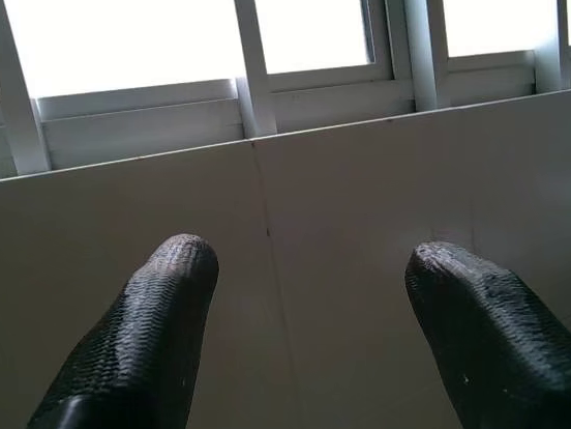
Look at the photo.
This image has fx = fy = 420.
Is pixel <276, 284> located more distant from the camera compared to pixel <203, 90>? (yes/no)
no
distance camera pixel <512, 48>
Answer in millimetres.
514 millimeters
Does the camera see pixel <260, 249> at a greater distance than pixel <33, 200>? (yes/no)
yes
